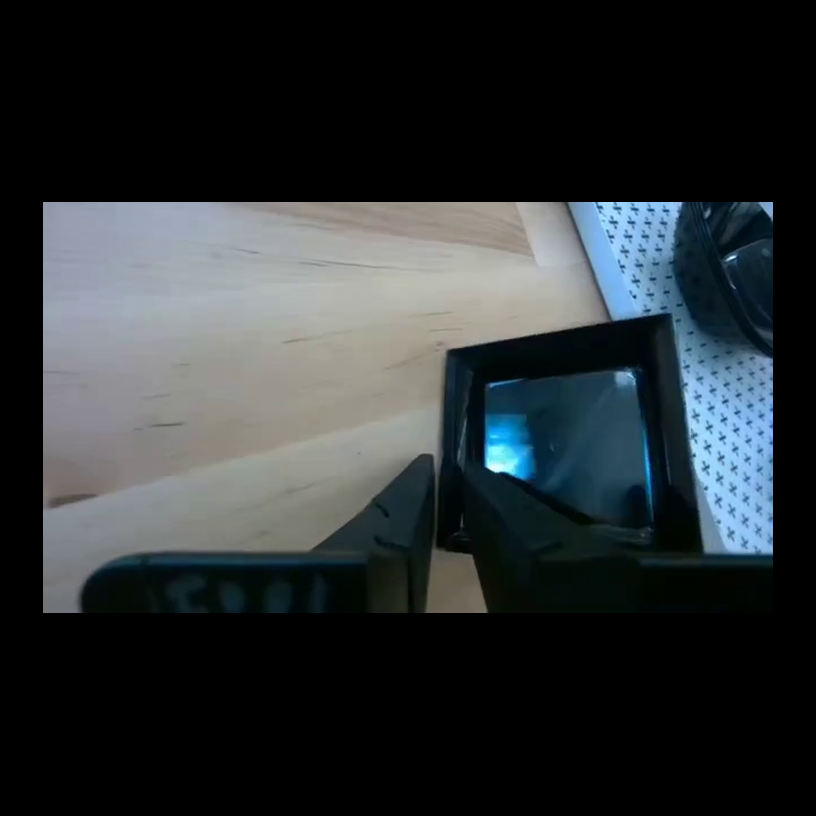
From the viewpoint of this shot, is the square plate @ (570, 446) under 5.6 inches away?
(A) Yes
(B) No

A

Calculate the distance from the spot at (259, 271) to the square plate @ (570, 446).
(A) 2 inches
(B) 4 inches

B

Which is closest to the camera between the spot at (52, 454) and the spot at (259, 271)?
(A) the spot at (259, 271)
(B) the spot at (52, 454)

B

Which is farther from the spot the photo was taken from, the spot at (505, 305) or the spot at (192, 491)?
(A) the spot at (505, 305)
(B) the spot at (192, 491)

A

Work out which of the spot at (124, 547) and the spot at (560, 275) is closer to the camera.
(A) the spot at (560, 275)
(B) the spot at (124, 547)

B

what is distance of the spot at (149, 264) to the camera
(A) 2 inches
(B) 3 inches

B

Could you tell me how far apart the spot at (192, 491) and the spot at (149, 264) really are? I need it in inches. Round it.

2 inches.

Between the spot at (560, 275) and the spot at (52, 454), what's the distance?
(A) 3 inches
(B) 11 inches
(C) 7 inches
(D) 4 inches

C

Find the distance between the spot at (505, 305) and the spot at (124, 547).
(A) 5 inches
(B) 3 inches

A

